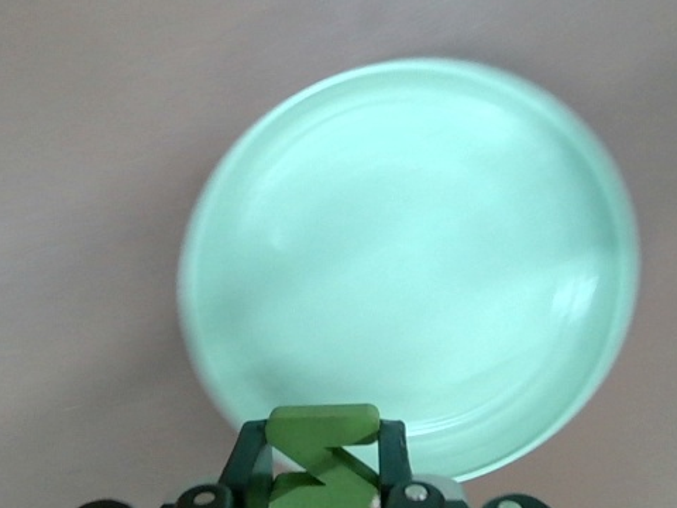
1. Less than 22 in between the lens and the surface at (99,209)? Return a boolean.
True
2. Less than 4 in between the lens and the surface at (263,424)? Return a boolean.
False
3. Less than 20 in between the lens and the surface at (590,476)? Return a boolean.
True
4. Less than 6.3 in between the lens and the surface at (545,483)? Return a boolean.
False
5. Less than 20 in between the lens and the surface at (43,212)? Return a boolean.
True
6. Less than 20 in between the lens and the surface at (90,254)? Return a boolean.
True
